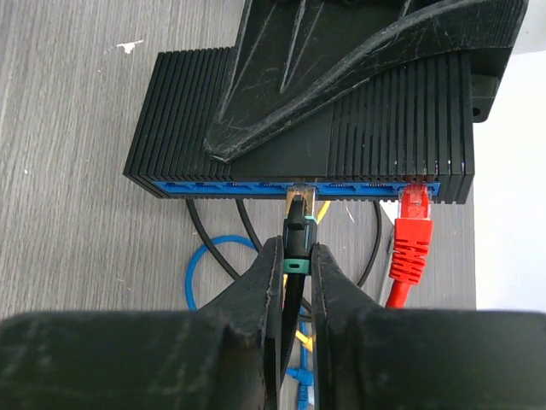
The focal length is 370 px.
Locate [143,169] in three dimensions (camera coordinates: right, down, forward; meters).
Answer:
(-0.054, -0.015, 0.162)

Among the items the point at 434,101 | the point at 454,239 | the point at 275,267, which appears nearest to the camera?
the point at 275,267

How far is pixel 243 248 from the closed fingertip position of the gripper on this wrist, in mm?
219

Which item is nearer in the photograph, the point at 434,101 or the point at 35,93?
the point at 434,101

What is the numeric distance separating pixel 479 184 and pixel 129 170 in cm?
66.7

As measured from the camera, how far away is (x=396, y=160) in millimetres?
131

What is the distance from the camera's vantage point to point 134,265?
30.5cm

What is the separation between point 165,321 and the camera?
0.114 ft

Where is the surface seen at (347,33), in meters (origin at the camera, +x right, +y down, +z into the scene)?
(0.029, -0.067, 0.142)

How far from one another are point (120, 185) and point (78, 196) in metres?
0.031

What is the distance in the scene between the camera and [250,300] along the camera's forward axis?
0.283ft

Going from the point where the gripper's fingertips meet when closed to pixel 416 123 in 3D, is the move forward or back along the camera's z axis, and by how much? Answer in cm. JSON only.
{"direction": "back", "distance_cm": 1.8}

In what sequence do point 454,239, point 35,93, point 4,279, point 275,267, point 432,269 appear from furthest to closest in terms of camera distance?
point 454,239 → point 432,269 → point 35,93 → point 4,279 → point 275,267

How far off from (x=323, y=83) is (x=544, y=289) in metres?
0.613

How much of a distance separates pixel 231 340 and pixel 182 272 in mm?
300

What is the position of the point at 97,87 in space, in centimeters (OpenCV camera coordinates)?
(-13.8, -9.3, 30.4)

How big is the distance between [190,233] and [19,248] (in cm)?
12.2

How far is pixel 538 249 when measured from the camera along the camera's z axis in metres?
0.563

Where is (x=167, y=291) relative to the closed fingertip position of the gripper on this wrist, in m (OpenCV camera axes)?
(-0.098, 0.055, 0.169)

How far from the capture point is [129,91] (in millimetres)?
317

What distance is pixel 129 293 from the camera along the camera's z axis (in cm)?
30.1

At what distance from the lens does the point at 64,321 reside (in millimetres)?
36

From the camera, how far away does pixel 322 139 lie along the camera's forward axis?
0.463 feet

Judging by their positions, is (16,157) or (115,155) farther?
(115,155)

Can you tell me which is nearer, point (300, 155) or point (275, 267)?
point (275, 267)

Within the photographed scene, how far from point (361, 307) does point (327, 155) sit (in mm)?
73

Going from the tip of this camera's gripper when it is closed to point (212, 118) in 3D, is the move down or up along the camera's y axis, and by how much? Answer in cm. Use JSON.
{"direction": "up", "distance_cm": 5.2}
